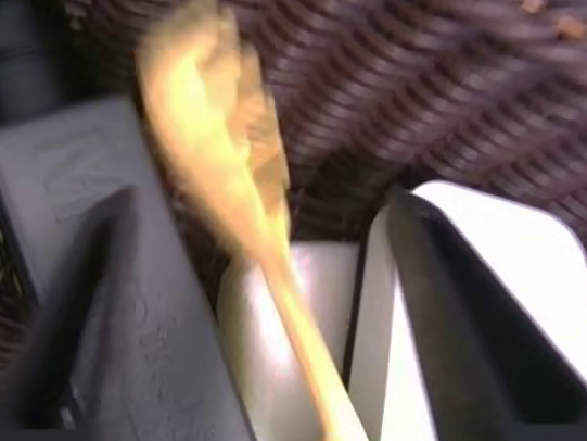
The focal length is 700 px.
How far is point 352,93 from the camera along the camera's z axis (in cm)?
19.3

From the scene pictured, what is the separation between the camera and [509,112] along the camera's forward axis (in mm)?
189

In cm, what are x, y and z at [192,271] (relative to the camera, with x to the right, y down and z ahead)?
(-2.2, 1.1, 14.7)

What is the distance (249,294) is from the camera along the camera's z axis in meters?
0.195

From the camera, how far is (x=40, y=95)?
151mm

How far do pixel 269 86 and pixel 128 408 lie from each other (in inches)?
3.81

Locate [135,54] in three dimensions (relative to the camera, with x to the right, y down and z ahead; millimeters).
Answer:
(-44, -46, 190)

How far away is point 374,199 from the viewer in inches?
9.16

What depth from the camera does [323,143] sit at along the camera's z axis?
0.217 meters

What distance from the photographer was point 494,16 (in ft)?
0.519

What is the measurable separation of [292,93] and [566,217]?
9.8 cm

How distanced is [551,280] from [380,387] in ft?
0.189

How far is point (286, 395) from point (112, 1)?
0.112 m

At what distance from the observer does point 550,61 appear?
167 mm

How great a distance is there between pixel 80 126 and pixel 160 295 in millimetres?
39

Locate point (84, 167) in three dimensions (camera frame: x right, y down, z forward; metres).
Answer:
(-0.044, -0.011, 0.141)

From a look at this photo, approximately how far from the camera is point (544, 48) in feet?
0.538
